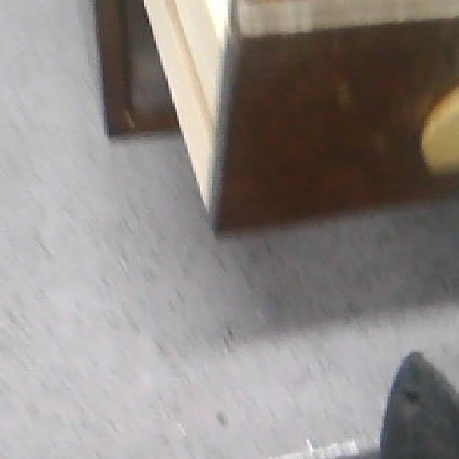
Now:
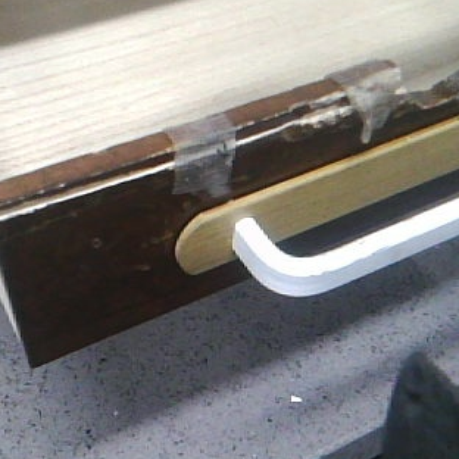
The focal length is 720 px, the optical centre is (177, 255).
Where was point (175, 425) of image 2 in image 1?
[323, 345]
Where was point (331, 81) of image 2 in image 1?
out of view
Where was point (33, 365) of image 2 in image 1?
[219, 228]
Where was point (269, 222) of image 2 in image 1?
out of view
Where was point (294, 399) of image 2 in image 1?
out of view
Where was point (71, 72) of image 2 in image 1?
out of view
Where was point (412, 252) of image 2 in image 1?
out of view
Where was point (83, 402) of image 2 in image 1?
[227, 296]
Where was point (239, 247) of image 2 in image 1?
out of view
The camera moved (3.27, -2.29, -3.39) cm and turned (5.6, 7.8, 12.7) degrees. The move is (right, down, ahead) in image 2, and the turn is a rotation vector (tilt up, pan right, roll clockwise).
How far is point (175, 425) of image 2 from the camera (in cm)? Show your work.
Match in image 1: (323, 345)
Lens distortion: small
Without the rotation = (323, 345) rotated by (-5.6, -7.8, -12.7) degrees = (249, 391)
Parallax in x = 249 - 175 = 74 px
Pixels from centre = 249 - 177 = 72 px
Depth = (focal length × move right - pixels from centre × move ahead) / parallax = (720 × 3.27 - 72 × (-3.39)) / 74 = (2354.4 - (-244.08)) / 74 = 2598.48 / 74 = 35.1 cm
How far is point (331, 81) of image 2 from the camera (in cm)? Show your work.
Match in image 1: out of view, so can't triangulate
Depth ≈ 22.3 cm
